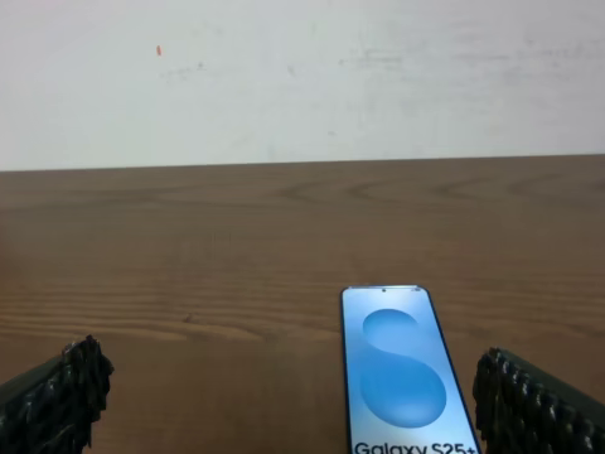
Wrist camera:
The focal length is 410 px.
You point straight at the phone located at x=406, y=409 after moving 7.3 centimetres right and 14.2 centimetres down.
The phone located at x=406, y=409 lies ahead of the gripper tips, along the gripper axis, by 10.8 centimetres.
